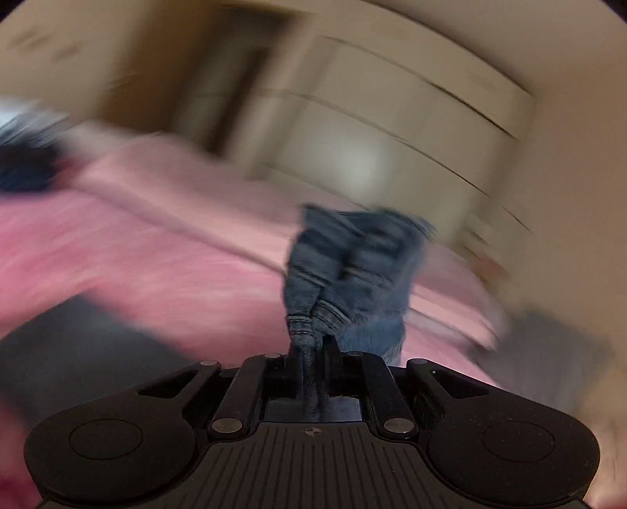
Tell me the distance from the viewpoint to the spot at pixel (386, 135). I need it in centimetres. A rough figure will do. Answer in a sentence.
The distance from the camera to the spot at pixel (386, 135) is 205cm.
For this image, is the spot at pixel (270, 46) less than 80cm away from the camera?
no
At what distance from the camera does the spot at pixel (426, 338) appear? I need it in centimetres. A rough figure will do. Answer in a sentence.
Relative to the camera, the spot at pixel (426, 338) sits at a depth of 77cm.
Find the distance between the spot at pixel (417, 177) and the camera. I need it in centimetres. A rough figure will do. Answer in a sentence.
The distance between the lens and the spot at pixel (417, 177) is 213cm.
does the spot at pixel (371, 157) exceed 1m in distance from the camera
yes
